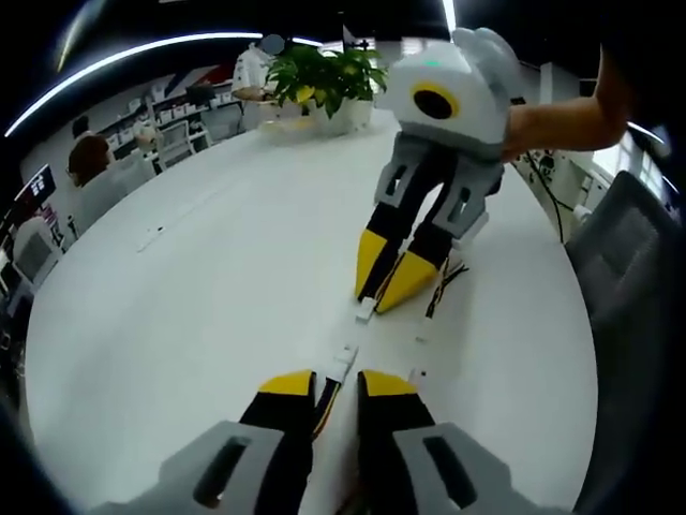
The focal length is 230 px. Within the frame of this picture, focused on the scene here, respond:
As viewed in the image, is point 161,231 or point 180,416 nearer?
point 180,416

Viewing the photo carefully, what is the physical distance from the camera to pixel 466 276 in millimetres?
181

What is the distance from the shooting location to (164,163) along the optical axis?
6.354 feet

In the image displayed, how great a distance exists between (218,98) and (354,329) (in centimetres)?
512.6

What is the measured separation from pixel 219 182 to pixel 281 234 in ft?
0.923

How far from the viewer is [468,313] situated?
6.03 inches

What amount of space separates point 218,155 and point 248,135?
32.2 centimetres

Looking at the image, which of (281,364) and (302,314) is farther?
(302,314)

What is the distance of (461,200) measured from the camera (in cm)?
12.9

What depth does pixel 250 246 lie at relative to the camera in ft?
0.748

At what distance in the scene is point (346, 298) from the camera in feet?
0.565

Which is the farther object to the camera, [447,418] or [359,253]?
[359,253]

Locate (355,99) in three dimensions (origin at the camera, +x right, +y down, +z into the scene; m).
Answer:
(0.041, -0.497, 0.543)

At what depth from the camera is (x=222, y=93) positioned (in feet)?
10.211

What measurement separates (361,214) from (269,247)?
4.42 inches

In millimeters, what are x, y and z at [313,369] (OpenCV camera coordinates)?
(-18, 65, 132)

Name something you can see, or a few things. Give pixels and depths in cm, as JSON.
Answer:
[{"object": "white table", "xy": [193, 300], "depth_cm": 17.5}]

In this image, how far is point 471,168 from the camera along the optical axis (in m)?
0.122
